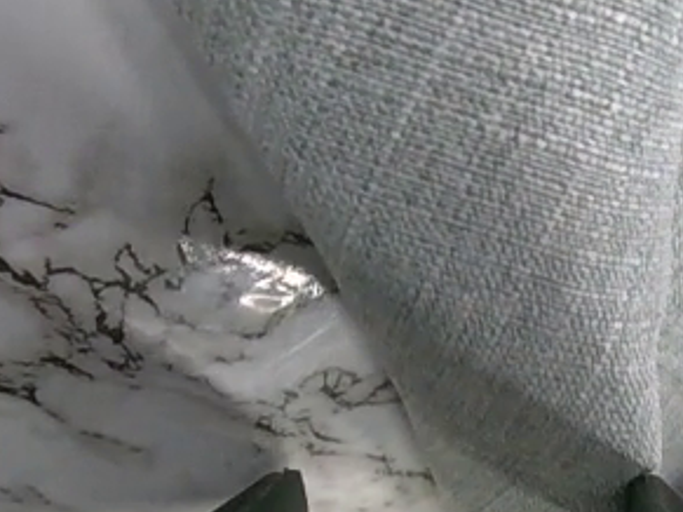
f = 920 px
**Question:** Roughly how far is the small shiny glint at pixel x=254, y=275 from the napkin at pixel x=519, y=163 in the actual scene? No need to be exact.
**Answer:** 4 cm

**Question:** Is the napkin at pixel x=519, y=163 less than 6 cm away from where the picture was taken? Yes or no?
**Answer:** no

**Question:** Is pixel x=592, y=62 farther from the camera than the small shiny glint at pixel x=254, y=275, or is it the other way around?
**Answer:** the small shiny glint at pixel x=254, y=275

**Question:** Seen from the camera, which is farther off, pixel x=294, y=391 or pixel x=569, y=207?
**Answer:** pixel x=294, y=391

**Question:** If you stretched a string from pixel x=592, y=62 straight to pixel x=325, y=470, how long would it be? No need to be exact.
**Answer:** 9 cm

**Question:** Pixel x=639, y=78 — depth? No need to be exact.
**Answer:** 10 cm

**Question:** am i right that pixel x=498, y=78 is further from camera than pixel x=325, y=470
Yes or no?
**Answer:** no

